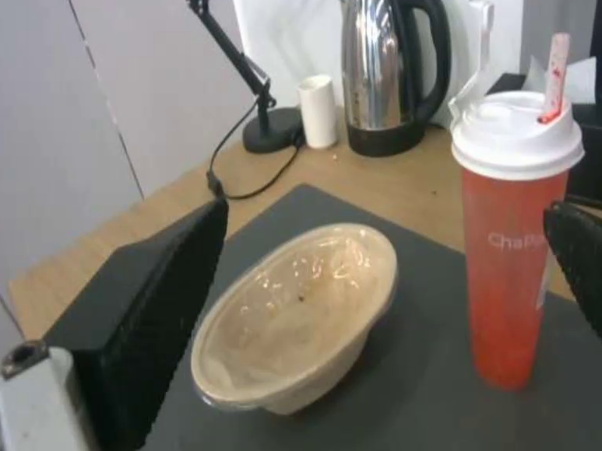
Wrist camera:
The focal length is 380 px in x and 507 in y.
The bowl at pixel column 297, row 312 — how wide is it in reality? Roughly is fine. approx. 134 mm
Identify whichever of the cup at pixel column 512, row 274 and the bowl at pixel column 297, row 312 lies farther from the camera. the bowl
How far apart, point to point, are the bowl at pixel column 297, row 312 and the cup at pixel column 512, row 274? Roughly is fine. approx. 227 mm
